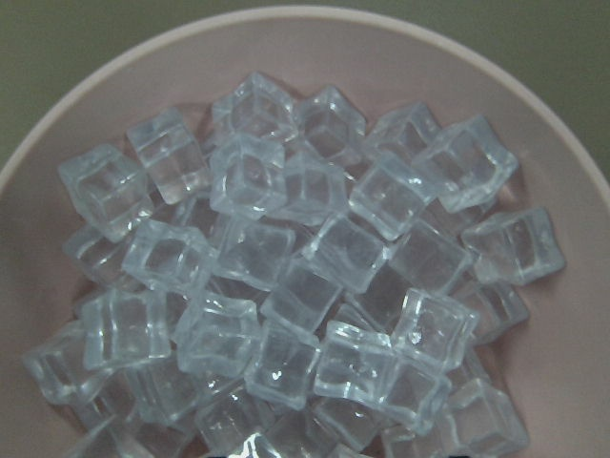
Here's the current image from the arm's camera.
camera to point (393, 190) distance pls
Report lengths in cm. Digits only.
16.2

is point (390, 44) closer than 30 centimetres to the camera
yep

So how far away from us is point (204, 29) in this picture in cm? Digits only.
12.7

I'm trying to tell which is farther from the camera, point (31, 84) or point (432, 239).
point (31, 84)

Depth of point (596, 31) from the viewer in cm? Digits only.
24.1

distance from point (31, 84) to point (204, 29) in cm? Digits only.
17.9

